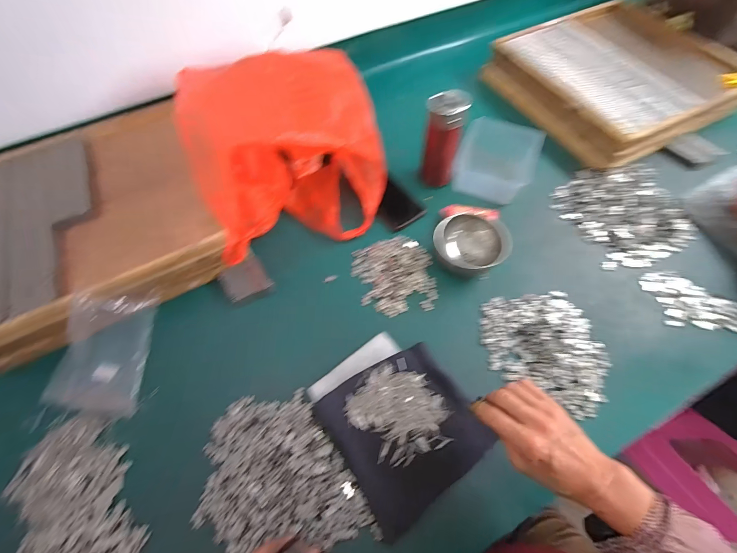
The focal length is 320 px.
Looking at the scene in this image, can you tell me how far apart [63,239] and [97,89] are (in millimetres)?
300

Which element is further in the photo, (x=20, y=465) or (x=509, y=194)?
(x=509, y=194)

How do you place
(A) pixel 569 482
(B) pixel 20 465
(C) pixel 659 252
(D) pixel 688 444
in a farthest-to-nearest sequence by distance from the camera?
(D) pixel 688 444, (C) pixel 659 252, (B) pixel 20 465, (A) pixel 569 482

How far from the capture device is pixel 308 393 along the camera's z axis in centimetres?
45.6

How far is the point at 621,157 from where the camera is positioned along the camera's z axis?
619mm

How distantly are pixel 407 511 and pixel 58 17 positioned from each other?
888mm

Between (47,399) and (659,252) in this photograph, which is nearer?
(47,399)

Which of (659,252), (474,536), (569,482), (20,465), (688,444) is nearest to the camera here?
(569,482)

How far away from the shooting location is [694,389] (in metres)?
0.455

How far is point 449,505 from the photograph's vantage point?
1.278ft

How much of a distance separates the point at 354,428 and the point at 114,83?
77.3cm

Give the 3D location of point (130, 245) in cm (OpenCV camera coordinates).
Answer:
(-46.2, -6.1, 62.8)

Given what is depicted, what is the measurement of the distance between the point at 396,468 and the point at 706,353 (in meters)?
0.481

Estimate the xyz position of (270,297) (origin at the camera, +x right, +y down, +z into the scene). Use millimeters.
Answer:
(-166, 35, 546)

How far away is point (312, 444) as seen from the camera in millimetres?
423

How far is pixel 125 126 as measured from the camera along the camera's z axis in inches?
27.33

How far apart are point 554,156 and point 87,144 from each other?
3.119ft

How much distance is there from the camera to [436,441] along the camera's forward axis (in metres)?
0.424

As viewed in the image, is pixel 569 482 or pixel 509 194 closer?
pixel 569 482

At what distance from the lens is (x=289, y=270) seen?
1.873 feet

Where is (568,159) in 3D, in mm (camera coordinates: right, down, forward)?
(421, -246, 682)

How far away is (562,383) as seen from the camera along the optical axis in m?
0.458

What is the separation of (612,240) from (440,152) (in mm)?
339
